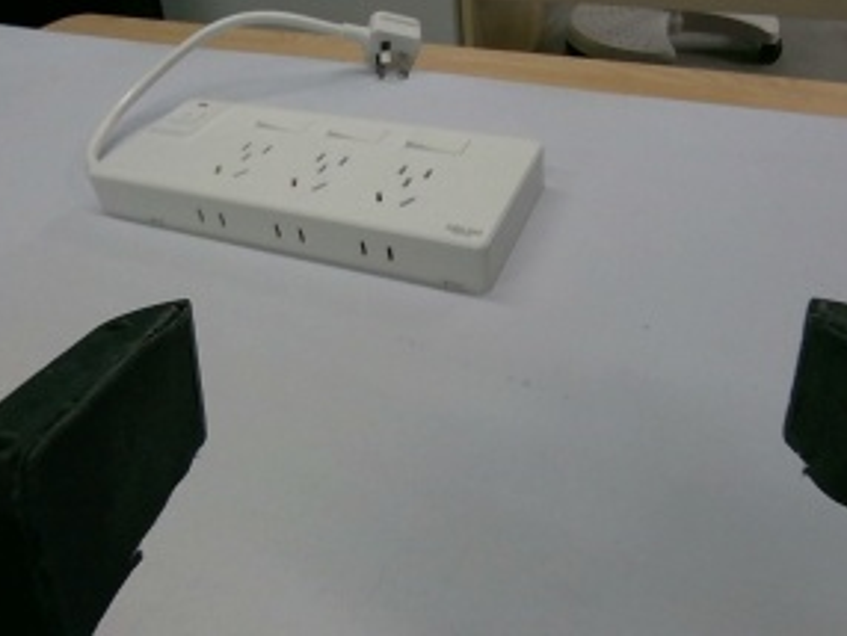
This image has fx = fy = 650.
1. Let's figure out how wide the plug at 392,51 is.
It's about 3.4 cm across.
